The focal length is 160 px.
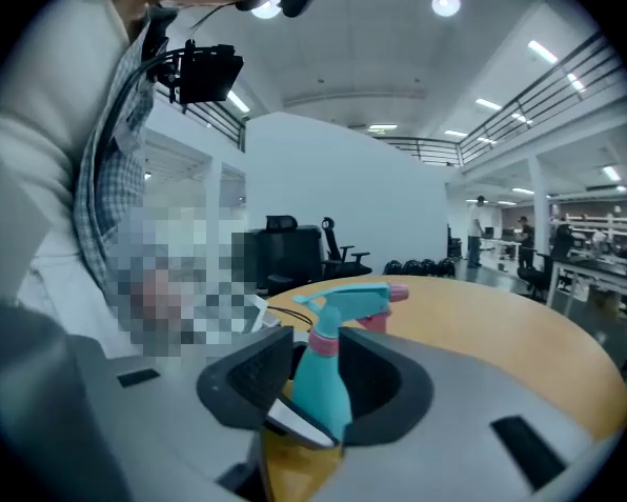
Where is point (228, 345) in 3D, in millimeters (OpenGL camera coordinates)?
(-43, -49, -68)

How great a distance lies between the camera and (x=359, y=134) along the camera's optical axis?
2597 millimetres

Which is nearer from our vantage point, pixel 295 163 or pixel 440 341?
pixel 440 341

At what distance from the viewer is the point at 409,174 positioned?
255.1 centimetres

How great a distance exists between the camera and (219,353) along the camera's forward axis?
61mm

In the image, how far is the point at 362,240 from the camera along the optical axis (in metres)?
2.685

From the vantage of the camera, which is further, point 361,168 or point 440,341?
point 361,168

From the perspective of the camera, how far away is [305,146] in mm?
2698

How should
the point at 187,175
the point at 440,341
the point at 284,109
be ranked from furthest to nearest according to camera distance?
the point at 284,109, the point at 187,175, the point at 440,341

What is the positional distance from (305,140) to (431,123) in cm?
362.8

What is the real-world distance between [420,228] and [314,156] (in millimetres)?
2369

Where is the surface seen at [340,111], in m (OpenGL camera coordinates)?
(0.684, 3.532, -3.217)

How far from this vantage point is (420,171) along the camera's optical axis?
253.2 cm

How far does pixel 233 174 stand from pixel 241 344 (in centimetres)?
349.0

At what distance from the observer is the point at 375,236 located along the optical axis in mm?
2662

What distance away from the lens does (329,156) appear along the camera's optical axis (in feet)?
8.734

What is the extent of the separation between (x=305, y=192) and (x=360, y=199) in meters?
0.975
